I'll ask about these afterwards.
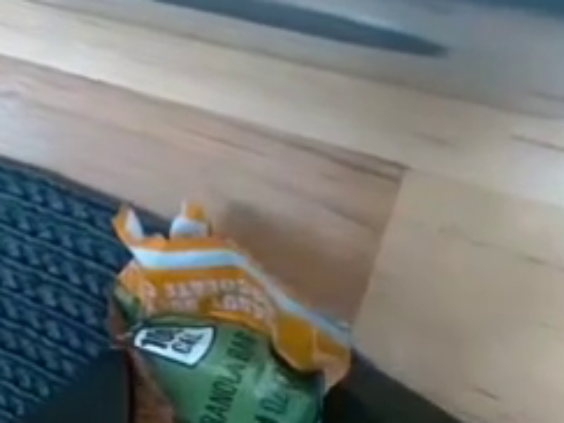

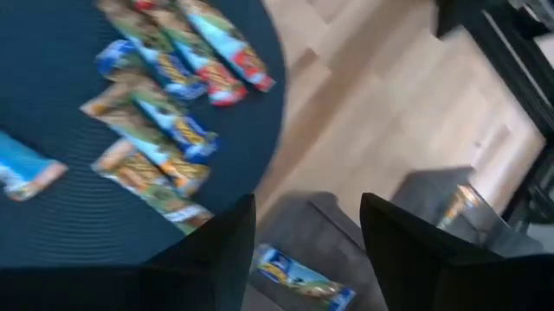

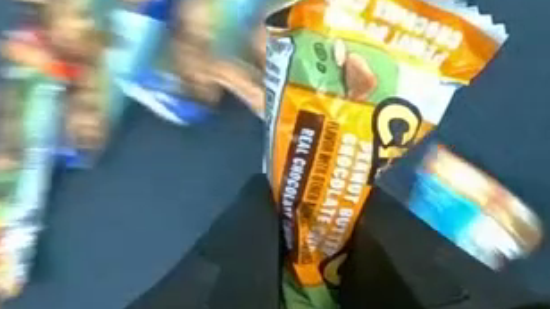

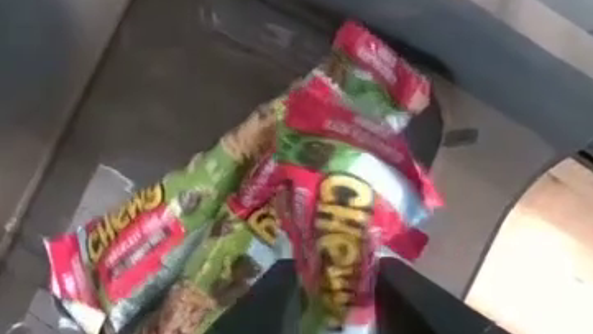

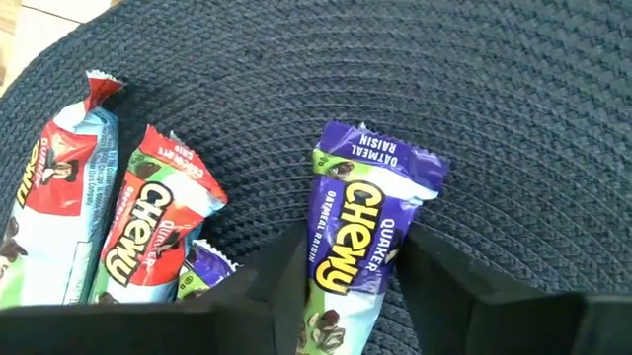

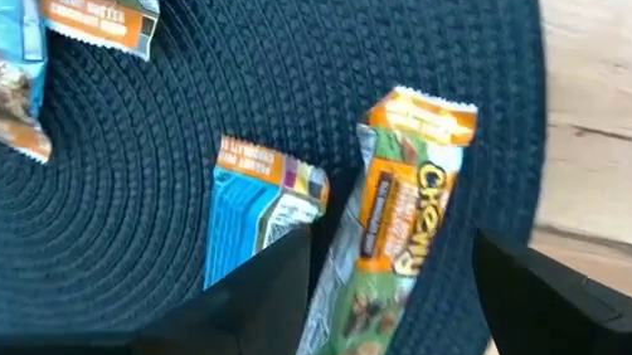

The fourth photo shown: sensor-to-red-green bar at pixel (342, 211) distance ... 4.6 inches
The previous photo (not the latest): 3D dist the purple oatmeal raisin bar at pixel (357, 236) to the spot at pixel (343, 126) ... 1.3 inches
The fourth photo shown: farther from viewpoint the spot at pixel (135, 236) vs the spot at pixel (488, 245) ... The spot at pixel (488, 245)
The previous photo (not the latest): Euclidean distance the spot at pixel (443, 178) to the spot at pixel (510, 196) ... 1.2 inches
